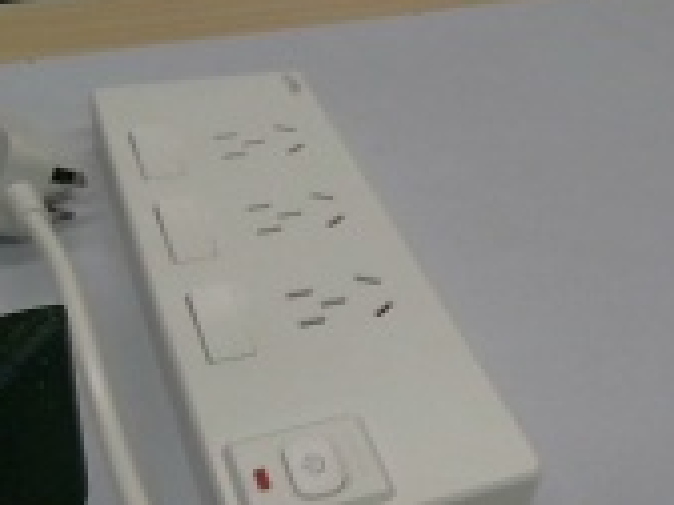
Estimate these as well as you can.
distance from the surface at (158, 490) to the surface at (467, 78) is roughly 26.6 cm
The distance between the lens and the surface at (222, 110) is 34.7 cm.
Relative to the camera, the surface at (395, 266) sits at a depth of 28.5 cm.
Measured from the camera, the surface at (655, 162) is 38.9 cm away.
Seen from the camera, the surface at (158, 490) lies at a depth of 24.3 cm.
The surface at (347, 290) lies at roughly 27.5 cm from the camera.
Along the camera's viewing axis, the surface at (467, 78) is 43.0 cm out.
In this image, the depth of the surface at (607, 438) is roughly 26.7 cm.
